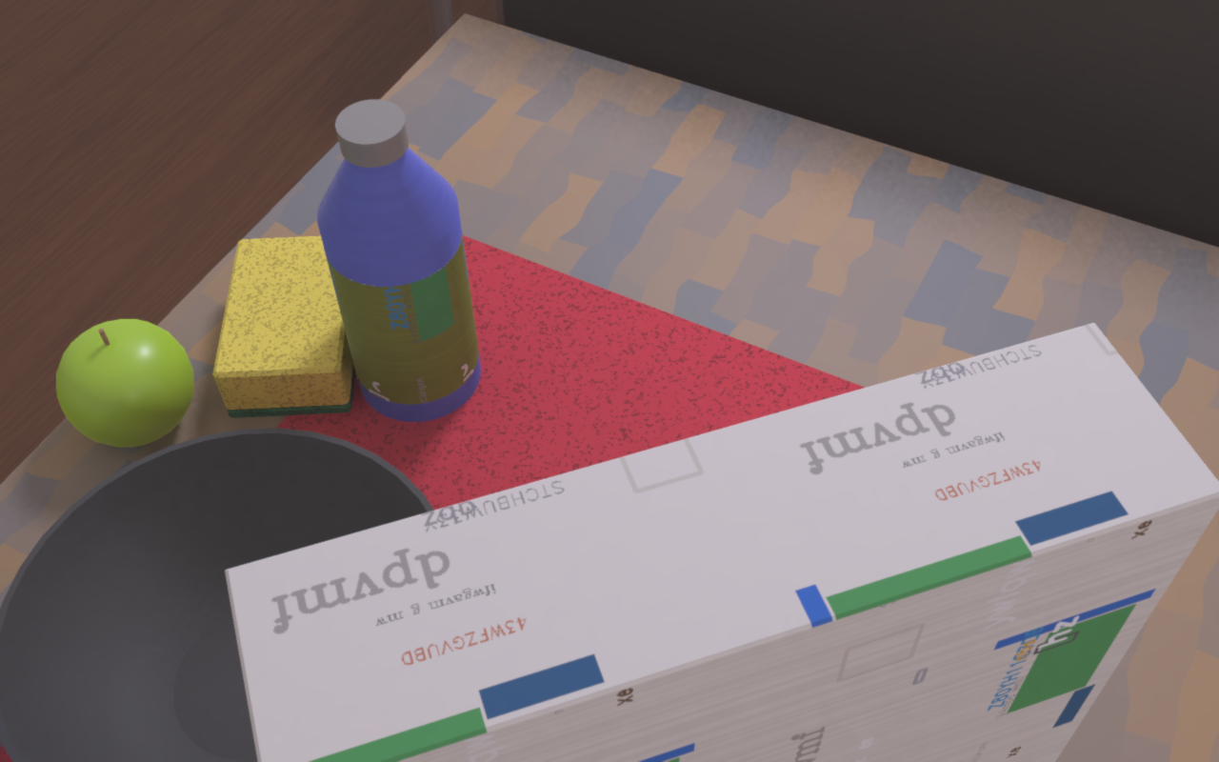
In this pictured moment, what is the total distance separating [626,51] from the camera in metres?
0.937

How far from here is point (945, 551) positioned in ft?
0.925

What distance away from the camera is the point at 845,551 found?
28.2 cm

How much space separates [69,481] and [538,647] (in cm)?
45.5

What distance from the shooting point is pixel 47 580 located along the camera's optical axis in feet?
1.797

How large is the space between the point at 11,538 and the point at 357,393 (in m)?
0.181

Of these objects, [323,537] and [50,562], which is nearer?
[50,562]

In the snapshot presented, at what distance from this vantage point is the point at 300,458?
0.588 meters

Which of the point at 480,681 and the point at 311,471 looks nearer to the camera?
the point at 480,681

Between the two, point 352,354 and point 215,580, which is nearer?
point 215,580

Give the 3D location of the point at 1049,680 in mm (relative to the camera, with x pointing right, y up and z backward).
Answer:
(120, -82, -348)

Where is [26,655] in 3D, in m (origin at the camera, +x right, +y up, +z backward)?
(-0.242, -0.114, -0.530)

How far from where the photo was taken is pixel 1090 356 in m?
0.317

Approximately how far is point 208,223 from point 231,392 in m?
1.087

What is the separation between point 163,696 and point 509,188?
36.1 centimetres

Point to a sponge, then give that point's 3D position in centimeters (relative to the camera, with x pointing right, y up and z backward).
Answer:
(283,333), at (-16.7, 2.4, -65.6)

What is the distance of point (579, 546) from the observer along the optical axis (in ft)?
0.932

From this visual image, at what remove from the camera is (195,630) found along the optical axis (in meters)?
0.584
